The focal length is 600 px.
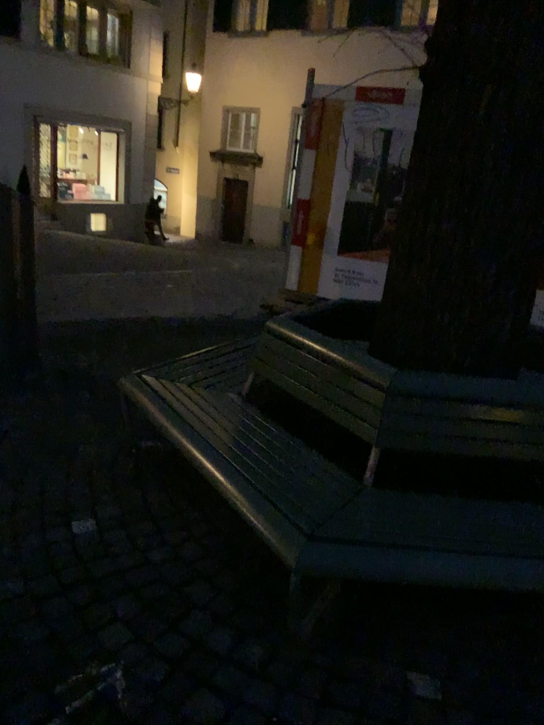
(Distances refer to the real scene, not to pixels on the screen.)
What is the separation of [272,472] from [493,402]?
78 centimetres

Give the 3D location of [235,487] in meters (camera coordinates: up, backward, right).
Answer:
(-0.41, -1.86, -0.11)

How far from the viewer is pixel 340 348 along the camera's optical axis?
2396 millimetres

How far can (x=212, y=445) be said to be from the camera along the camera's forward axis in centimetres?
209

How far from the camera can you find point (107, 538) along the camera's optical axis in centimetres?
215

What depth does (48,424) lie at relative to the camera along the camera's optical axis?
306cm

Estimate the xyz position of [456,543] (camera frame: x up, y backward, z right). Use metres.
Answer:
(-0.53, -1.69, 0.52)

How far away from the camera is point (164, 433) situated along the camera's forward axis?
2.27 metres

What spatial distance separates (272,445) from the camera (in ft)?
7.25

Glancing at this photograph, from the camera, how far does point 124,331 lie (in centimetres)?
477

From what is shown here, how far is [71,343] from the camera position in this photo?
14.3 ft

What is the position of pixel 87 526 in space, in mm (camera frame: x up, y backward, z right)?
(-634, -2215, -674)

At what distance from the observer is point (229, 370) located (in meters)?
3.07

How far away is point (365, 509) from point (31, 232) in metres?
2.69
